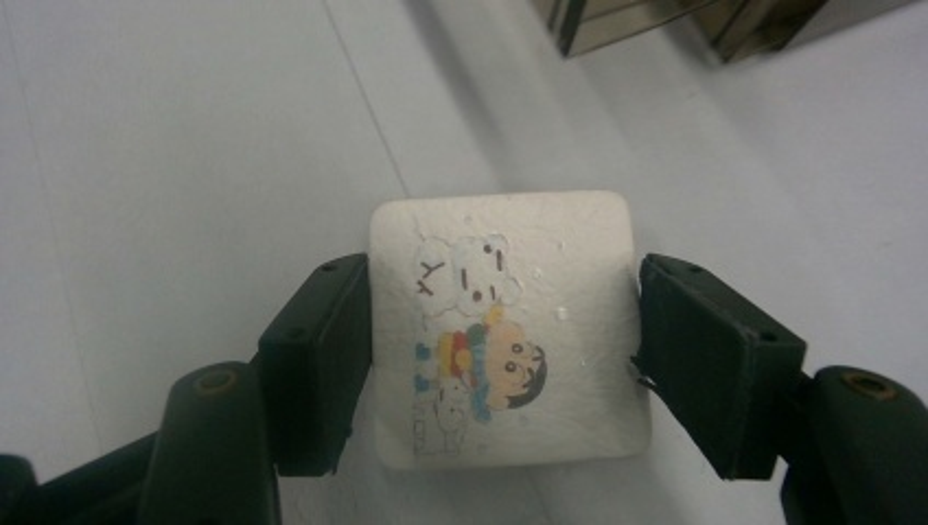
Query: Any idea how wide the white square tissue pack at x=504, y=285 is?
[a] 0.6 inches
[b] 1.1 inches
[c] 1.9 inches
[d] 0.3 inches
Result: c
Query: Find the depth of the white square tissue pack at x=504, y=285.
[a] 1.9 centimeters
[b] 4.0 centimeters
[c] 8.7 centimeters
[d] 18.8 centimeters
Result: c
